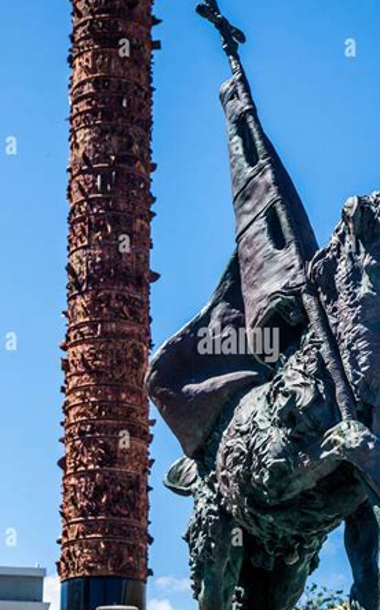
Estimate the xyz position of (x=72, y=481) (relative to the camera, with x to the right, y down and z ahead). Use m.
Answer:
(-1.77, 2.65, 19.77)

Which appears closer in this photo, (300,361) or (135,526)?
(300,361)

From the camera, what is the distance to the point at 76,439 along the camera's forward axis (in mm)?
19869

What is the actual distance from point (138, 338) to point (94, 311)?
788mm

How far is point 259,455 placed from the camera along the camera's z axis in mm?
5199

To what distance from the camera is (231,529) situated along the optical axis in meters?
5.58

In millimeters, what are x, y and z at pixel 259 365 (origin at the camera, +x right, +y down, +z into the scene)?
(315, 274, 5959)

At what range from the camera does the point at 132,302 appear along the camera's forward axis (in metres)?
20.6

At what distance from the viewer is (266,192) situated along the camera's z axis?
5989 mm

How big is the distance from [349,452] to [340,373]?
1.36 ft

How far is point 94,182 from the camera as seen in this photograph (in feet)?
69.7

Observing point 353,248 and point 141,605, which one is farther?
point 141,605

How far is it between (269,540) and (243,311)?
3.79ft

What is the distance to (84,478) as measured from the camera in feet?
64.5

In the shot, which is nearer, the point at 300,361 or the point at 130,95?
the point at 300,361

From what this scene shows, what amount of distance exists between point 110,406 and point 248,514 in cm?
1459

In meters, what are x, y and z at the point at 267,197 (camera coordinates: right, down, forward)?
(0.35, -0.48, 5.97)

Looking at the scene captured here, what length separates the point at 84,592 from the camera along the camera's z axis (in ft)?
63.1

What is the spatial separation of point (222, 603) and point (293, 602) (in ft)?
1.25

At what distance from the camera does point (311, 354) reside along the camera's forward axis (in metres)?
5.22

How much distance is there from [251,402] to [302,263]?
0.63 meters
